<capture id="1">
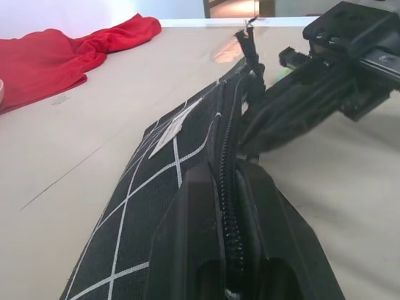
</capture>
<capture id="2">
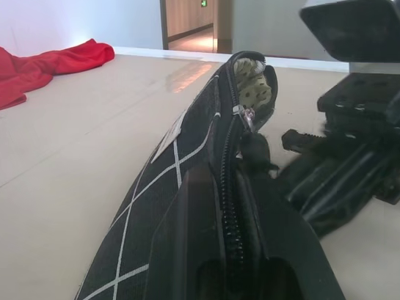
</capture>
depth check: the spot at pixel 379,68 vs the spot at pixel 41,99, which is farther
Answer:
spot at pixel 41,99
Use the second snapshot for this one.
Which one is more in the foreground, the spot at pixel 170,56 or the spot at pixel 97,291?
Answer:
spot at pixel 97,291
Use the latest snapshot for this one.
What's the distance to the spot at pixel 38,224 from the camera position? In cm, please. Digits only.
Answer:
20.5
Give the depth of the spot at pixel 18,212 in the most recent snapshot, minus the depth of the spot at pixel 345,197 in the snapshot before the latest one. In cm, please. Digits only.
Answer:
3.1
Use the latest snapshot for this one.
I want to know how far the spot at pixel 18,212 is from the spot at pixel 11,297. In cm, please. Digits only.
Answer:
7.8
